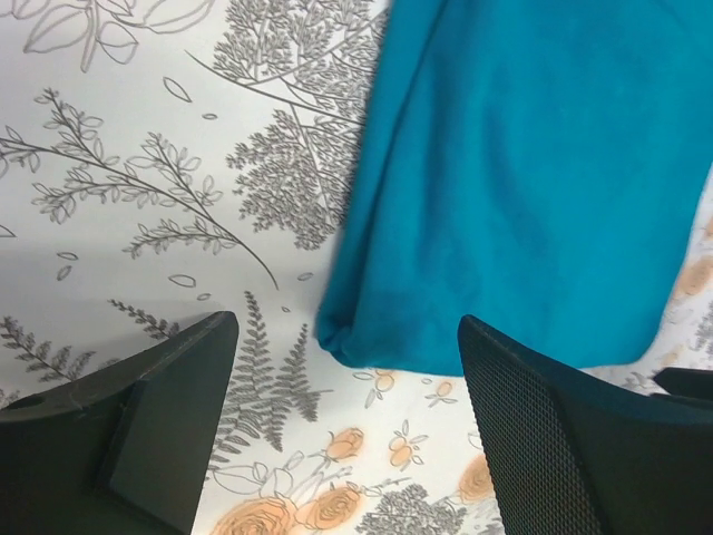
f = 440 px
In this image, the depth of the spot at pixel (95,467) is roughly 7.0 cm.
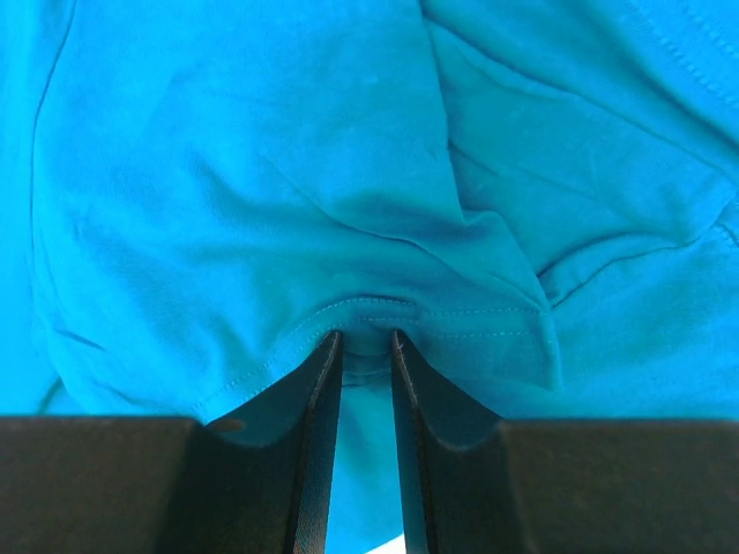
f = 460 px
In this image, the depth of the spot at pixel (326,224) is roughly 14.1 cm.
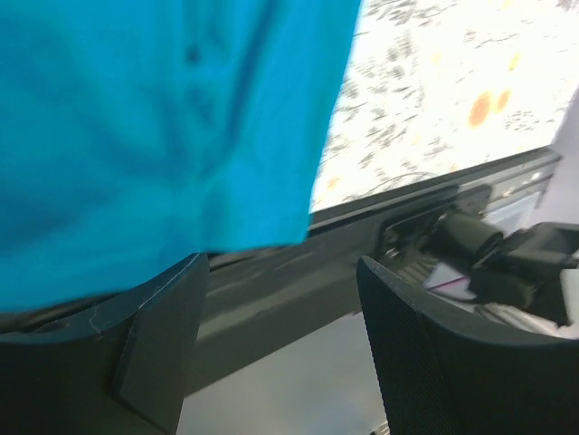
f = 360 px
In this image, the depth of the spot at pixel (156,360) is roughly 9.4 cm.
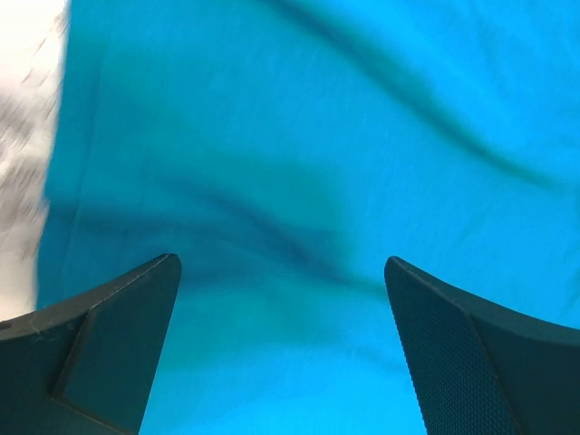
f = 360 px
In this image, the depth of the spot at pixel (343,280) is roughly 18.6 cm.
